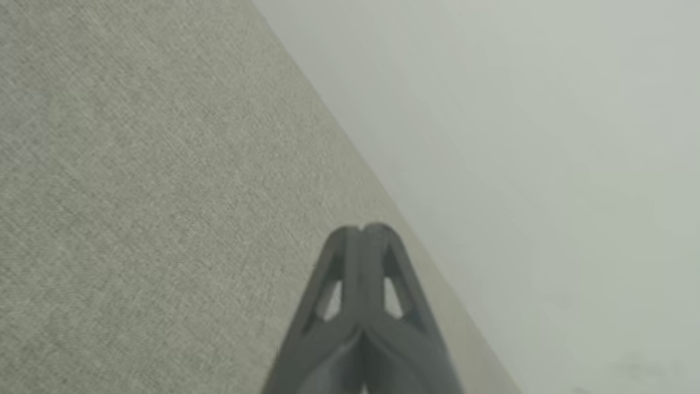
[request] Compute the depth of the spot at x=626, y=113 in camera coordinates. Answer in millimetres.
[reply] 618 mm
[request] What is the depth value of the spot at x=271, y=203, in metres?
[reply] 0.299 m
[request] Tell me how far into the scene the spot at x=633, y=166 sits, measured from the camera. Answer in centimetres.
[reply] 65.3 cm
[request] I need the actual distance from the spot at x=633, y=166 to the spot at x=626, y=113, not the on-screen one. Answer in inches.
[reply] 2.8 in
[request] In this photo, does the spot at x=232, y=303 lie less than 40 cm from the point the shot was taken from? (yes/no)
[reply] Yes
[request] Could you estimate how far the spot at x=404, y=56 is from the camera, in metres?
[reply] 0.619 m
